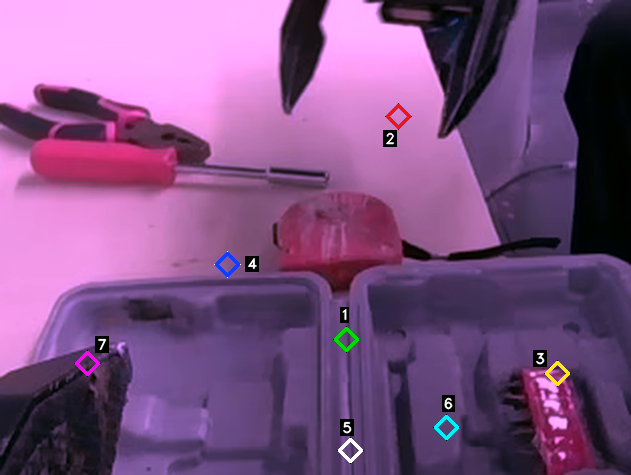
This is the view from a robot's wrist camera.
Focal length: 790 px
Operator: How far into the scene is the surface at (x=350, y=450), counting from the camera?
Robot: 26.0 cm
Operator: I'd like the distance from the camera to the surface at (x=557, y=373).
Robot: 27.8 cm
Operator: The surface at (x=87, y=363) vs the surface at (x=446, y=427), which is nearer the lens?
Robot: The surface at (x=87, y=363)
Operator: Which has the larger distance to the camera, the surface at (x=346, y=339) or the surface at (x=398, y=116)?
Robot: The surface at (x=398, y=116)
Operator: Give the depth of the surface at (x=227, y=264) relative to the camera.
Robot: 38.2 cm
